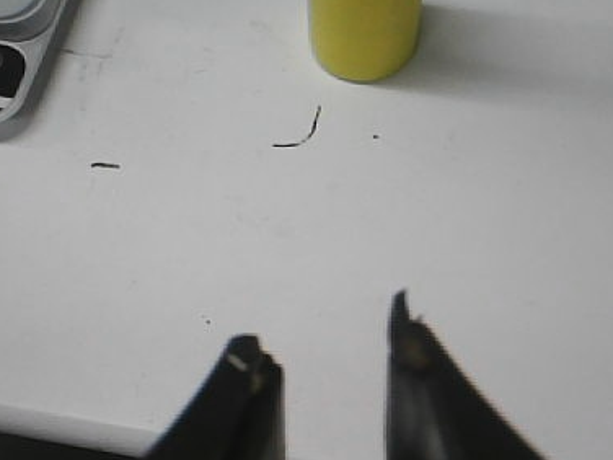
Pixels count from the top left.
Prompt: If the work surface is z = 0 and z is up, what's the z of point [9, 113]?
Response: 0.7 inches

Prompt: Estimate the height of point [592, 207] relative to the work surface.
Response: 0.0 inches

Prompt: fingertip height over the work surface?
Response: 10.0 inches

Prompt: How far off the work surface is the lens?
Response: 14.6 inches

